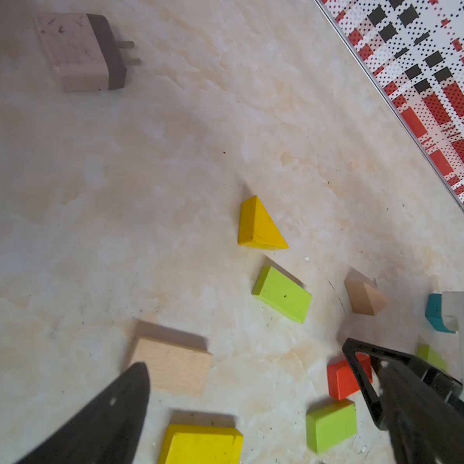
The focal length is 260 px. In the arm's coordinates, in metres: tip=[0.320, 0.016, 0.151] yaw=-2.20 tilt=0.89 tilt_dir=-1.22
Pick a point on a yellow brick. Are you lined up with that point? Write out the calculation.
Yellow brick: at (192, 443)
Where the gripper would land if it went straight down: (165, 333)
Gap right in the picture ≈ 0.022 m
Gap up in the picture ≈ -0.072 m
Picture right, in the arm's axes = (cos(yaw), sin(yaw)) = (cos(-2.20), sin(-2.20)) = (-0.589, -0.808)
Picture up, in the arm's axes = (-sin(yaw), cos(yaw)) = (0.808, -0.589)
Move = gap right * picture right + gap up * picture up = 0.022 * (-0.589, -0.808) + (-0.072) * (0.808, -0.589) = (-0.071, 0.025) m
Target = tip + move = (0.320, 0.016) + (-0.071, 0.025) = (0.249, 0.041) m
Distance to move = sqrt((-0.071)^2 + 0.025^2) = 0.075 m
Lined up (within 0.02 m)? 0.075 >= 0.02, so no
